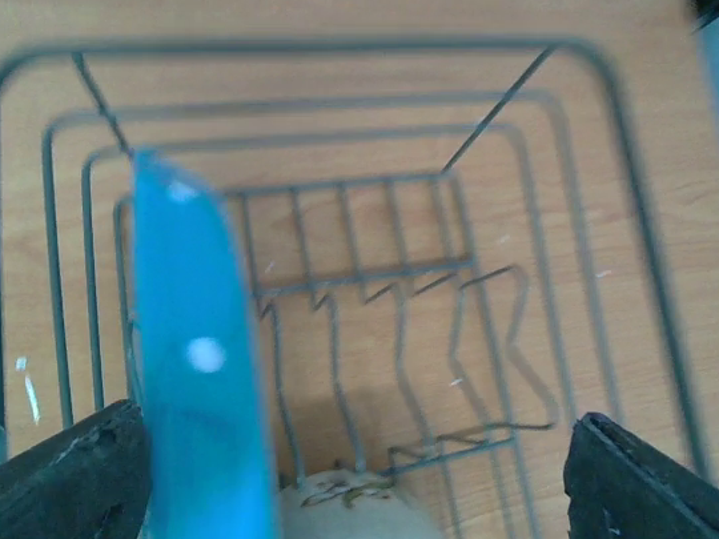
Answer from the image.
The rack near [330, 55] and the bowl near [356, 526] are 27.6 centimetres apart.
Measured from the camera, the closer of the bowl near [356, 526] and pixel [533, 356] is the bowl near [356, 526].
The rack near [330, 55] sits 33.8 centimetres from the camera.
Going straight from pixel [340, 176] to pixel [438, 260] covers 8.2 centimetres.
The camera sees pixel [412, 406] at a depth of 31.1 centimetres.
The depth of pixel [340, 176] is 32.6 centimetres.
